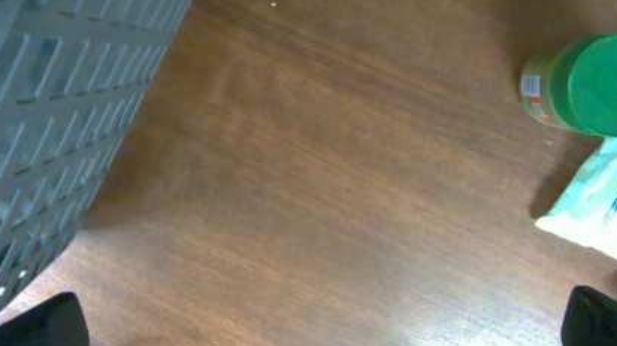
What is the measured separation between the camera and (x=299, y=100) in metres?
0.39

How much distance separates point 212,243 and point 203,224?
0.02 m

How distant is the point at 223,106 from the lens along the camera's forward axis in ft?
1.28

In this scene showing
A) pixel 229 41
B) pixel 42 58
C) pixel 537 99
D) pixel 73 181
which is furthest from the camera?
pixel 229 41

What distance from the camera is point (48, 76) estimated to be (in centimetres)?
19.4

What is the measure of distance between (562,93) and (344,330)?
0.26m

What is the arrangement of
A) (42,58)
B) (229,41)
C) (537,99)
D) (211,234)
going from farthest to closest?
(211,234) → (229,41) → (537,99) → (42,58)

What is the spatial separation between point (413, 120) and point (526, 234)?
0.14 metres

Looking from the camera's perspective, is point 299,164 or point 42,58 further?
point 299,164

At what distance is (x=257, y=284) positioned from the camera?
418 millimetres

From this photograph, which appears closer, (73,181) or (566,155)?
(73,181)

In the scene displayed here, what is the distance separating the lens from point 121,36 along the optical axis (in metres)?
0.25

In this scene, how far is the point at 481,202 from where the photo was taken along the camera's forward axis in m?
0.40

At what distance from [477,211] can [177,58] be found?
0.27 metres

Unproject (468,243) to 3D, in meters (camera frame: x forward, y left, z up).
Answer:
(0.403, -0.134, -0.059)

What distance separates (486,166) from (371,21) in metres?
0.15

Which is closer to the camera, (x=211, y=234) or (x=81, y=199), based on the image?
(x=81, y=199)

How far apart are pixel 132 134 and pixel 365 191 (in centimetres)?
19.5

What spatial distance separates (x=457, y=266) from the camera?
40.7 cm

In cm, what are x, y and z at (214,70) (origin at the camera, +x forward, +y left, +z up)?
(38.7, 7.5, 8.2)

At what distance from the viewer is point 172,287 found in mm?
422

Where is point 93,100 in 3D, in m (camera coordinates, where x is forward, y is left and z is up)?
(0.263, 0.115, 0.039)

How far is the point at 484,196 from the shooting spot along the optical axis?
39.5cm
